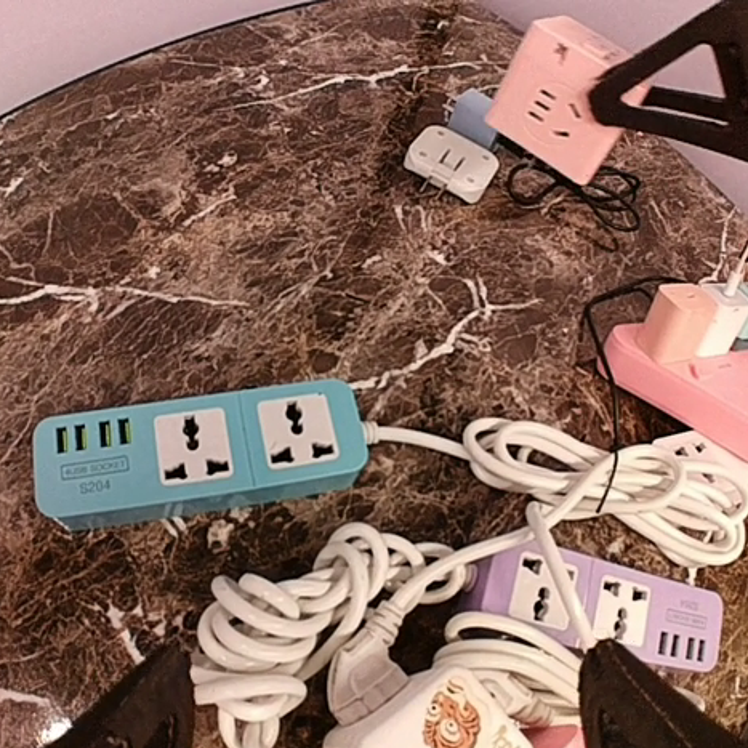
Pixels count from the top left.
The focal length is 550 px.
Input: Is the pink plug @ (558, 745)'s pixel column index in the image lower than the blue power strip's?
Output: No
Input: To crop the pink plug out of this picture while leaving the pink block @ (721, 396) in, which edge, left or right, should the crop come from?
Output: Left
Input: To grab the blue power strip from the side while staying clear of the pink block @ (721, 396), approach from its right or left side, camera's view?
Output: Left
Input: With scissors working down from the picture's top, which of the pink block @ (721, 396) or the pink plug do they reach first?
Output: The pink block
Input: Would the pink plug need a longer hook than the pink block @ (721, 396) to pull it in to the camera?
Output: No
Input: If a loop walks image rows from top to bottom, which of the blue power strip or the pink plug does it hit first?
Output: The blue power strip
